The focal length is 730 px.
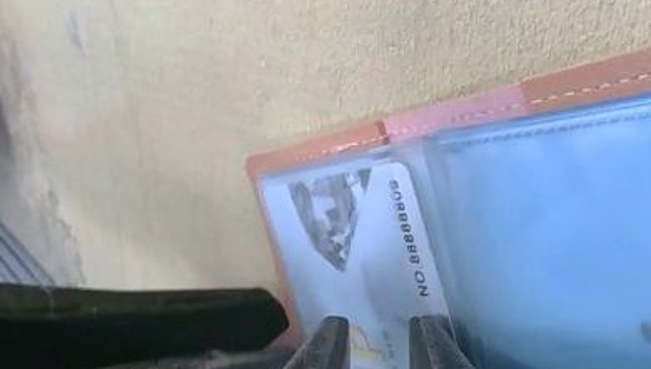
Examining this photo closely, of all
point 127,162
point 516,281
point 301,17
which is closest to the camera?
point 516,281

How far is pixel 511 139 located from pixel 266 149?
9.1cm

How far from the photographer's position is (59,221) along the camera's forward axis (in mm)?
434

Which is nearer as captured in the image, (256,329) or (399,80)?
(399,80)

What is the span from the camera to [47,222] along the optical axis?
0.467 metres

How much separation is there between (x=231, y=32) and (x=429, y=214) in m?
0.083

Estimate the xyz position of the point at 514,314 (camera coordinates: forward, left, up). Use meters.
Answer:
(0.126, -0.034, -0.023)

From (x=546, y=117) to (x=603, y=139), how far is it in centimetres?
1.1

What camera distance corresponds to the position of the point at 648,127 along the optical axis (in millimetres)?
96

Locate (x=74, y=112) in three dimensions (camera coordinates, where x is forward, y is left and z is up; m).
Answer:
(0.338, 0.111, 0.031)

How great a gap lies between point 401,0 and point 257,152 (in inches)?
3.02

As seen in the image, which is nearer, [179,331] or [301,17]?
[301,17]

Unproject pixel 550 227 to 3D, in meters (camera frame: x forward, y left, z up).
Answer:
(0.115, -0.037, -0.007)

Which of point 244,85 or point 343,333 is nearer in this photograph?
point 343,333

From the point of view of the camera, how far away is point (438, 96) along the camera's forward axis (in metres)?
0.135

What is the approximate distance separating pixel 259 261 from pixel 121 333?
2.01 inches

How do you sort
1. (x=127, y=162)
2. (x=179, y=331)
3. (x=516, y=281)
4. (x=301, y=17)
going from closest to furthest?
1. (x=516, y=281)
2. (x=301, y=17)
3. (x=179, y=331)
4. (x=127, y=162)

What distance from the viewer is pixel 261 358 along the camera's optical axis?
0.548 ft

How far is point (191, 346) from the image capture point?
0.191 meters

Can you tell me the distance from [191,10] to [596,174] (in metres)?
0.139

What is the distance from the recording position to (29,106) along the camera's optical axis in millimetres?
407

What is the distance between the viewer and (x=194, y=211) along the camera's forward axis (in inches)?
9.99

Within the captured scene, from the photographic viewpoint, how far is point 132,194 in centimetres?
30.6
